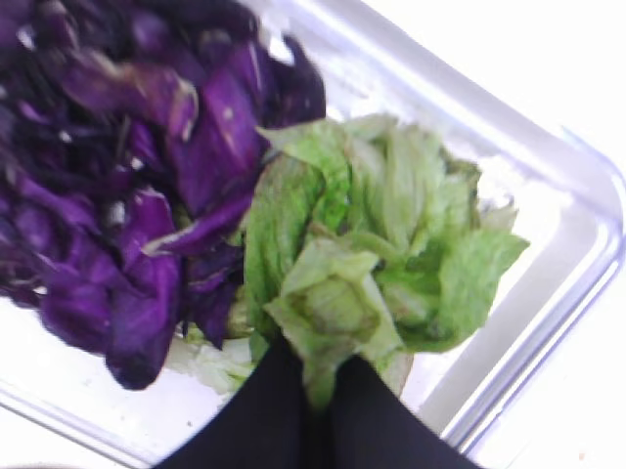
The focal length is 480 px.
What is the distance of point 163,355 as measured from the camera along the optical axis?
0.17 meters

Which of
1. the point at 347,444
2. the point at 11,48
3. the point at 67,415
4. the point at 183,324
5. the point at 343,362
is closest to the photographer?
the point at 347,444

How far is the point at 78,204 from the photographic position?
153 mm

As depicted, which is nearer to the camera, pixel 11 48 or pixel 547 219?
pixel 11 48

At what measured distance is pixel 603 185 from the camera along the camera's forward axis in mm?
165

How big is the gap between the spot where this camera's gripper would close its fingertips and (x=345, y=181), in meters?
0.05

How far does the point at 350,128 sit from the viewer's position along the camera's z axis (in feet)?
0.47

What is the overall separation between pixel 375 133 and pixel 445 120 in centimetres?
3.0

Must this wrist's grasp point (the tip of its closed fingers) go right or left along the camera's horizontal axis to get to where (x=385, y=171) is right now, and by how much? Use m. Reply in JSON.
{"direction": "right", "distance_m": 0.021}

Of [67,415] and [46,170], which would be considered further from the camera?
[67,415]

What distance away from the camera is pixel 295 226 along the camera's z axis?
135 millimetres

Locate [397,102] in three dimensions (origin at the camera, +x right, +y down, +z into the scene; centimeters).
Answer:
(2.7, -3.9, 15.7)

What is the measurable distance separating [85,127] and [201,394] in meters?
0.12

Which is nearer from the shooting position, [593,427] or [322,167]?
[322,167]

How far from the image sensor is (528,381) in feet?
0.64

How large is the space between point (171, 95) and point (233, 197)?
0.115ft

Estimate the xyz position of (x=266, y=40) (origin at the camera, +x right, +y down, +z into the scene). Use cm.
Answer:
(-1.5, -5.4, 14.3)

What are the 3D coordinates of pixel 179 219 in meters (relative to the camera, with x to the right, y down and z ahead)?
(-0.044, 0.000, 0.155)

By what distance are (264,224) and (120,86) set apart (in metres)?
0.06

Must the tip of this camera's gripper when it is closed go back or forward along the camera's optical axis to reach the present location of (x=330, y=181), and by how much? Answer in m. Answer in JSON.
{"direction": "forward", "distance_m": 0.021}

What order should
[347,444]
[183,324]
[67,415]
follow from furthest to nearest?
[67,415]
[183,324]
[347,444]

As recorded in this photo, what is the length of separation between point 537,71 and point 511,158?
0.03 m

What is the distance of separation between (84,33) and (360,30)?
78 mm

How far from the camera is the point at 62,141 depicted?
138 millimetres

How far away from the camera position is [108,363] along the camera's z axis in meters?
0.16

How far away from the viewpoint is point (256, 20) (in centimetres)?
13.9

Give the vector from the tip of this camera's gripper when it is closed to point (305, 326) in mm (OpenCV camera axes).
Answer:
(-2, -10, -15)
